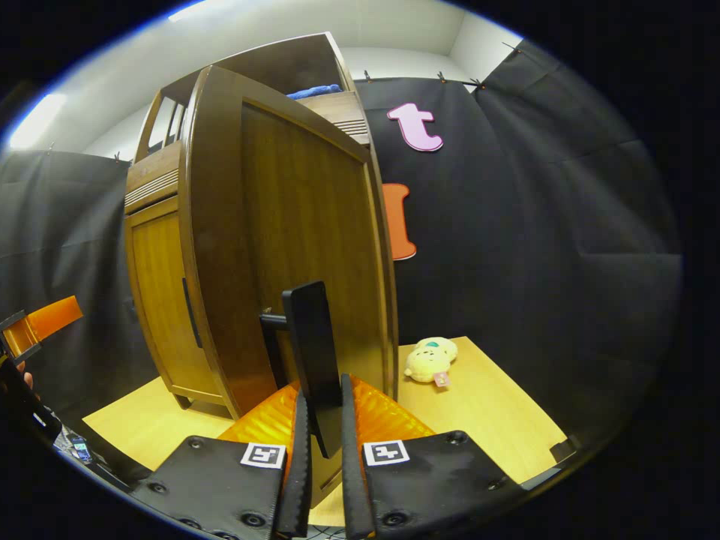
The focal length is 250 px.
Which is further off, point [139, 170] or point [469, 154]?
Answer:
point [469, 154]
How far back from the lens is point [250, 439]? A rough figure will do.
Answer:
0.06 metres
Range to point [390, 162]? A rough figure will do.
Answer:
0.83 metres
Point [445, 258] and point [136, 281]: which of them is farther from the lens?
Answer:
point [445, 258]
